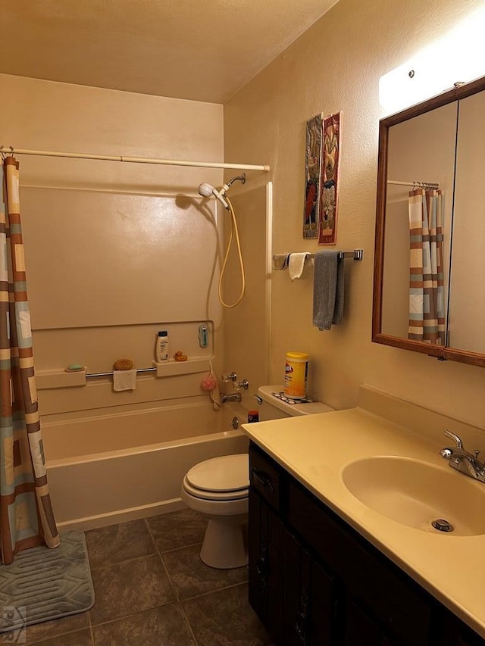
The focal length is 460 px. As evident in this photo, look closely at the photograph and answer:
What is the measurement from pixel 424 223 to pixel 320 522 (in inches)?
38.0

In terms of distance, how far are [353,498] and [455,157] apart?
1014mm

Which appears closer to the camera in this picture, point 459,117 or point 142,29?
point 459,117

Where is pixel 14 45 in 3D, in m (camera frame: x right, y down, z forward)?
(-1.14, -1.39, 2.28)

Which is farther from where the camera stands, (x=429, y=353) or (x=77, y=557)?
(x=77, y=557)

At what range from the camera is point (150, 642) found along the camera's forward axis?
5.66ft

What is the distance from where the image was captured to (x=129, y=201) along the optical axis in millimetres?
2969

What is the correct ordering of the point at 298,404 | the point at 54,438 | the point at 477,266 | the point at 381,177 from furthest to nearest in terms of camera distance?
1. the point at 54,438
2. the point at 298,404
3. the point at 381,177
4. the point at 477,266

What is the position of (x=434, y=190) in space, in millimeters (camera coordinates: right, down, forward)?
(600, -414, 1423)

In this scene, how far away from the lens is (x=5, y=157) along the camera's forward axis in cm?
210

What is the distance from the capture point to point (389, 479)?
1396 mm

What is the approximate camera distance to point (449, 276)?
1388 mm

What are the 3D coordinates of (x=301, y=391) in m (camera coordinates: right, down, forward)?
(0.28, 0.32, 2.14)

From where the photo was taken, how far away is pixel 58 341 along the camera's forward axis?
2904 millimetres

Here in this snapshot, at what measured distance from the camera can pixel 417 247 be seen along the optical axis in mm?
1499

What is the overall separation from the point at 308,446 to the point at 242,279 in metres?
1.62

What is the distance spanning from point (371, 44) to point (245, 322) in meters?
1.67

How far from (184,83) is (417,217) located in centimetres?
191

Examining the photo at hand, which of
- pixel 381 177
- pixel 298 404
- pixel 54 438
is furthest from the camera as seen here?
pixel 54 438

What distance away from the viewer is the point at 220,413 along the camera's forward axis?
3.32 meters

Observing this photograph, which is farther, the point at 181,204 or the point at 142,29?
the point at 181,204

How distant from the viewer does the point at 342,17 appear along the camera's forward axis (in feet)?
6.14

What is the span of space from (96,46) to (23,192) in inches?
37.5
